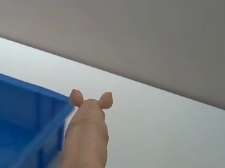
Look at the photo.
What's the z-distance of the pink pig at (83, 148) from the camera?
Roughly 6.2 in.
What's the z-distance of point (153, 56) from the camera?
Roughly 20.6 in.
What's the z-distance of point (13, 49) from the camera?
Roughly 22.7 in.
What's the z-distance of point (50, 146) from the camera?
Roughly 11.9 in.
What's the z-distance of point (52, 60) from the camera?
Roughly 22.1 in.
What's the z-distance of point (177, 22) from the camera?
Roughly 19.0 in.
